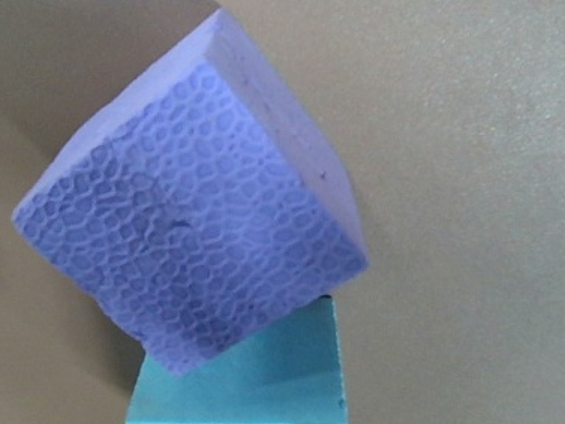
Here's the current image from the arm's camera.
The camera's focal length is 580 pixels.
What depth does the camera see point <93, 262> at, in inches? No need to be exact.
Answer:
5 in
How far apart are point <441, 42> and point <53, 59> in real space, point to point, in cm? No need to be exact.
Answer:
11 cm
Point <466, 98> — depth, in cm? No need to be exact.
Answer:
17 cm
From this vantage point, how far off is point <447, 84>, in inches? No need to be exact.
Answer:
7 in
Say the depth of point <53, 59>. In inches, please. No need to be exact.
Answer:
6 in
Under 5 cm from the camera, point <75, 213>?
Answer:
no
